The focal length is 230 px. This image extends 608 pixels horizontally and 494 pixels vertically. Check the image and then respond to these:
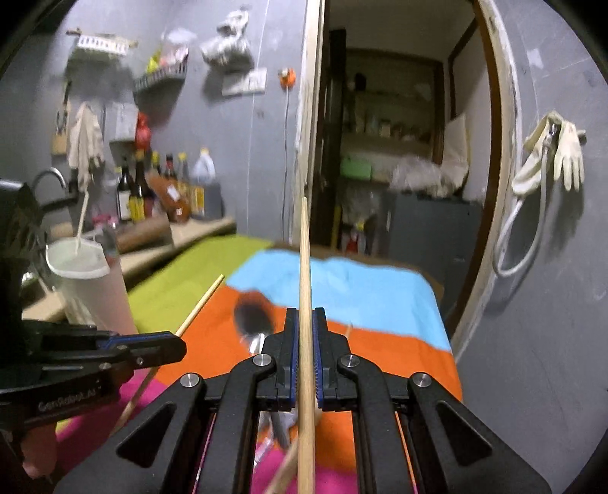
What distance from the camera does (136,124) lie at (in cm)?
69.2

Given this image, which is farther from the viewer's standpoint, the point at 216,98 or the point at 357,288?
the point at 216,98

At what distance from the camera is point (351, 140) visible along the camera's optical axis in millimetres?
1781

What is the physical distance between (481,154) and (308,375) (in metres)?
1.415

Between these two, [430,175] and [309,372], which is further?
[430,175]

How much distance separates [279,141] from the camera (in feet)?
2.273

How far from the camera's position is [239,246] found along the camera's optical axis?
52.4 cm

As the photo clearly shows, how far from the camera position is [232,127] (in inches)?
27.91

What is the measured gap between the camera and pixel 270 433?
0.154 meters

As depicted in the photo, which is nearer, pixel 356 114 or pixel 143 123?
pixel 143 123

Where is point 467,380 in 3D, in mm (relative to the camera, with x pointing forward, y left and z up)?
(715, -723, -553)

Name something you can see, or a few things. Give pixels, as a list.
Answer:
- dark-bowled spoon (252, 315)

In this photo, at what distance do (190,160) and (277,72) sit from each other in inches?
18.40

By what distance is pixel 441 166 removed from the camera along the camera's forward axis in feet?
4.774

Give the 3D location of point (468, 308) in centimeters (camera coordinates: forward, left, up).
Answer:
(72.4, -65.1, -21.4)

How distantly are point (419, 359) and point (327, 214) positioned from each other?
135.7cm

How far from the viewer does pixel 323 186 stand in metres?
1.406

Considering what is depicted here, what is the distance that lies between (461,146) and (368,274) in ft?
4.336
